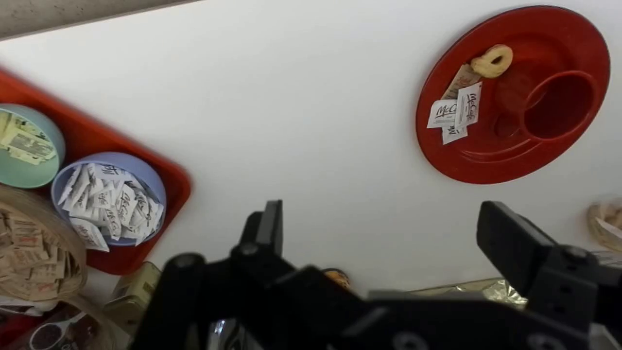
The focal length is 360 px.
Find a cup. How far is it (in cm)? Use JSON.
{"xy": [545, 96], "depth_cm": 51.8}
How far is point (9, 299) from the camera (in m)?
0.594
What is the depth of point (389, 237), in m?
0.667
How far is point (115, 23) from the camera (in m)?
0.453
